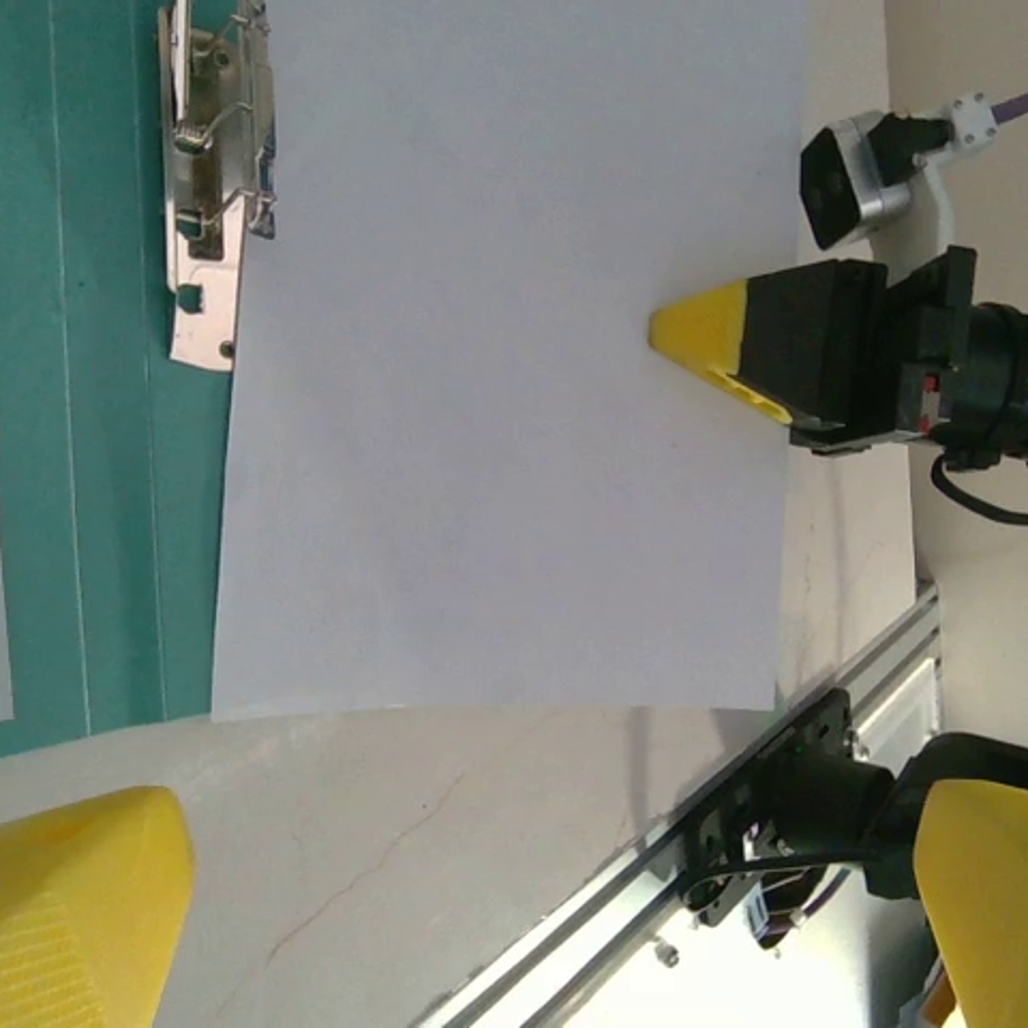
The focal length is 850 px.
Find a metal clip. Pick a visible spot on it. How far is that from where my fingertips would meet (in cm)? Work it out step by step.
Where the fingertips would meet: at (552, 826), depth ≈ 9.4 cm
Metal clip: at (217, 73), depth ≈ 24.3 cm
Ahead = object depth - fingertip depth = 24.3 - 9.4 = 14.9 cm
Right of the fingertips ≈ -9.5 cm
Down from the fingertips ≈ -16.3 cm
Distance = sqrt(ahead^2 + right^2 + down^2) = sqrt(14.9^2 + (-9.5)^2 + (-16.3)^2) = 24.0 cm
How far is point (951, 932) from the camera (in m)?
0.088
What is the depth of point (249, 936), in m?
0.273
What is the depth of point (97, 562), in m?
0.233
